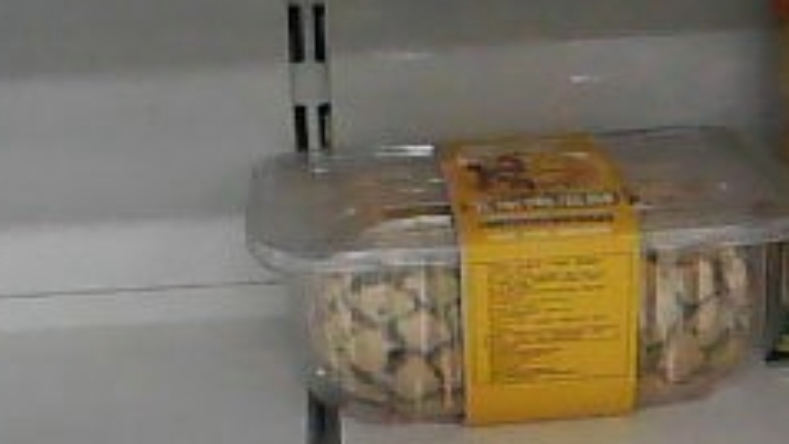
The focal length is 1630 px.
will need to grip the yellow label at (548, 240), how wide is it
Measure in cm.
7.0 cm
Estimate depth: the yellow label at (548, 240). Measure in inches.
25.3 in
